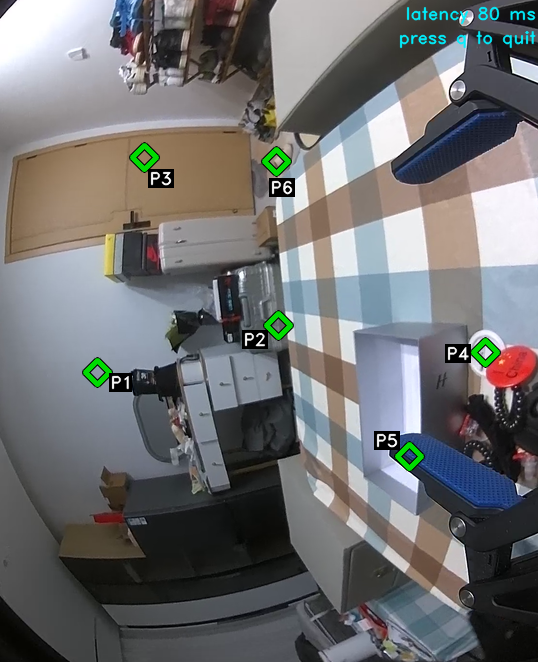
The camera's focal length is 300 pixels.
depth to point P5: 8.7 centimeters
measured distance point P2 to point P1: 142.5 centimeters
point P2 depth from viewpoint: 157.3 centimeters
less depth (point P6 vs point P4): point P4
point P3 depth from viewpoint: 186.3 centimeters
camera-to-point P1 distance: 194.0 centimeters
